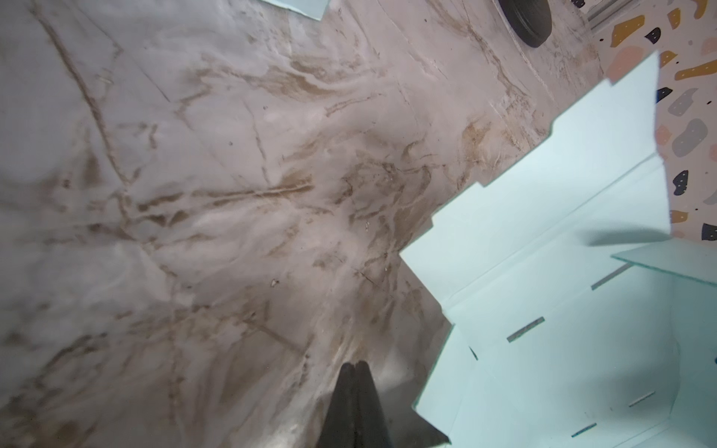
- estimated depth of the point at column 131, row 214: 10.2 cm
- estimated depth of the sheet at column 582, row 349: 14.6 cm
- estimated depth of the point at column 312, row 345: 12.8 cm
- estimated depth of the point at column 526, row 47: 33.7 cm
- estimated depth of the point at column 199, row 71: 12.5 cm
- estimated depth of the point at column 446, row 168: 20.6 cm
